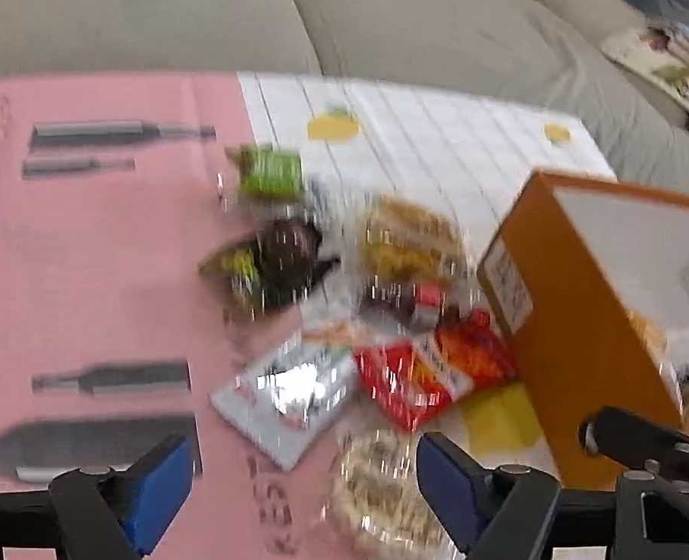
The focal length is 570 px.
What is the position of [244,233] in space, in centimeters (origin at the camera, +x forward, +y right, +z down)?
(43.5, -7.7, -3.6)

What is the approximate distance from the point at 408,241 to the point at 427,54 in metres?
0.454

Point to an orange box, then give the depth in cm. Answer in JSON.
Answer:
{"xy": [567, 319], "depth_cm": 36.1}

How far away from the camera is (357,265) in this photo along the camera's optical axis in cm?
42.2

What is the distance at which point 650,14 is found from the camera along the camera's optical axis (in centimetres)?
141.4

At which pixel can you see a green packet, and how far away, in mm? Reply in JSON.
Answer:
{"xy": [271, 171], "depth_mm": 405}

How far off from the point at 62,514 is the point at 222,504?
0.234m

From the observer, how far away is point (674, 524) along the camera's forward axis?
7.8 cm

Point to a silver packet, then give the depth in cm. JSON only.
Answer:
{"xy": [294, 399], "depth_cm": 33.7}

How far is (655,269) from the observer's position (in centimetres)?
53.9

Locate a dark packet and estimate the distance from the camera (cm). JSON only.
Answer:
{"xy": [271, 259], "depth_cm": 39.5}

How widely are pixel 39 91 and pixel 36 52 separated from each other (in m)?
0.100

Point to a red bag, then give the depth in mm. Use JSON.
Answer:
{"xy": [430, 369], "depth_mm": 369}

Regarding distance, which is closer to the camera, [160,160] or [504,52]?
[160,160]

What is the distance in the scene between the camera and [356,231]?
16.96 inches

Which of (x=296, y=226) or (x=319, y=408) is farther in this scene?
(x=296, y=226)

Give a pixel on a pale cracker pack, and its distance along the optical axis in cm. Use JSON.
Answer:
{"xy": [385, 498], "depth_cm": 29.8}

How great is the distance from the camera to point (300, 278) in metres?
0.403

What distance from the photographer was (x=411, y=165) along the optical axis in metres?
0.559

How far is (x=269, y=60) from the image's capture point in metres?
0.662

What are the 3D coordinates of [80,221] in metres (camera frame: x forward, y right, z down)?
(0.402, -0.202, -0.047)

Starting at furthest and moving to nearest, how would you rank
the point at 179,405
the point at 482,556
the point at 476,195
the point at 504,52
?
the point at 504,52 > the point at 476,195 > the point at 179,405 > the point at 482,556

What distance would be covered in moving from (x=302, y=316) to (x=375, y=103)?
0.333 meters
